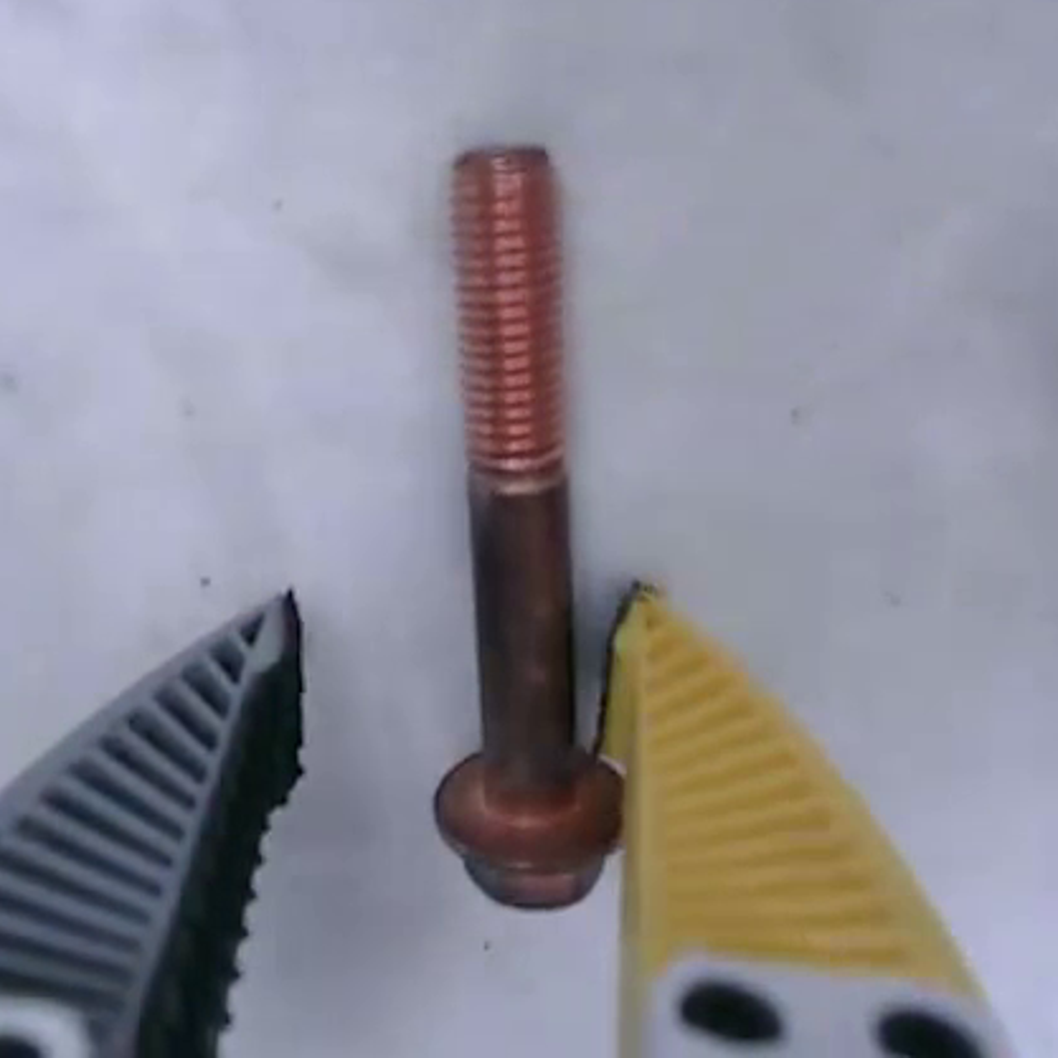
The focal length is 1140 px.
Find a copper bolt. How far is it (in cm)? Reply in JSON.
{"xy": [526, 810], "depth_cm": 11.1}
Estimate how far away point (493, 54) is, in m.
0.10
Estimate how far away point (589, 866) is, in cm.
11.1
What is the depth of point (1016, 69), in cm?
9.7
